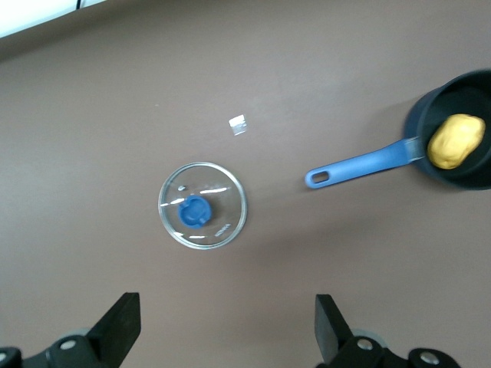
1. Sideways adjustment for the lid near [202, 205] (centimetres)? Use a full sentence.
The side offset from the fingertips to the lid near [202, 205] works out to 7.1 centimetres to the left.
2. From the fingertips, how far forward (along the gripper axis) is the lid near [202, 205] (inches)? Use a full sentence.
Along the gripper's pointing direction, the lid near [202, 205] lies ahead of the fingertips by 14.5 inches.
